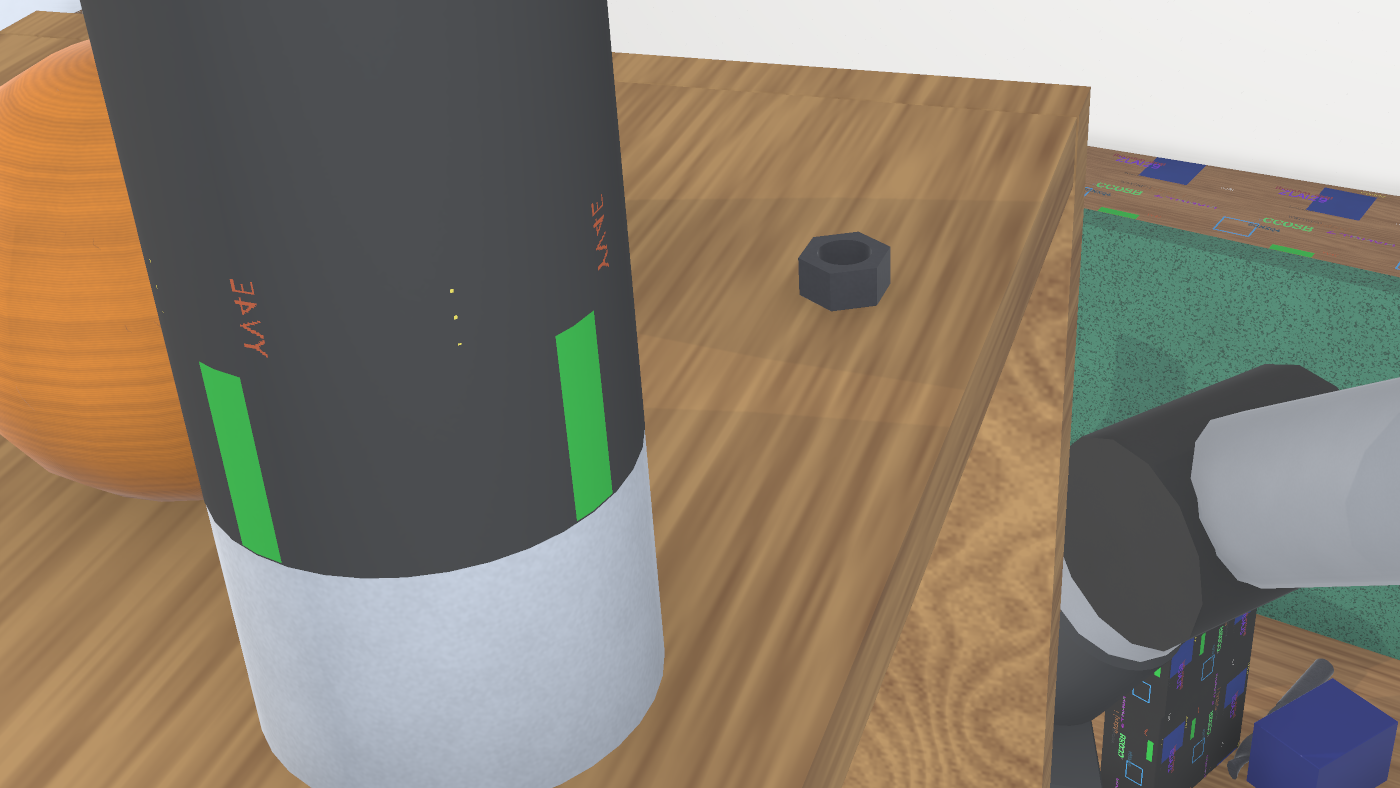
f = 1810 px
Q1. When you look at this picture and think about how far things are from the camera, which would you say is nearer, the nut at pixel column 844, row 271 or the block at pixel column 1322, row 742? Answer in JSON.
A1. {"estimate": "nut"}

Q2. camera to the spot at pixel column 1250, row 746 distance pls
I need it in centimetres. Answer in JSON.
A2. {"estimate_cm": 105.9}

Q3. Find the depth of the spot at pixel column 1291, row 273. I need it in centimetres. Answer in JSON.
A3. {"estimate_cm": 104.7}

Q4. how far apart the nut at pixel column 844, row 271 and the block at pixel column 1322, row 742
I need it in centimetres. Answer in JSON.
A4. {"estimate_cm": 76.4}

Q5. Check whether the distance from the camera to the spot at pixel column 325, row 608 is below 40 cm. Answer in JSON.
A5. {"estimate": true}

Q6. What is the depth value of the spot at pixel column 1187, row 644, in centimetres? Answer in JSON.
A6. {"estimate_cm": 96.9}

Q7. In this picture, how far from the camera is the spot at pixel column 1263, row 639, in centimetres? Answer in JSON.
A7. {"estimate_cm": 115.3}

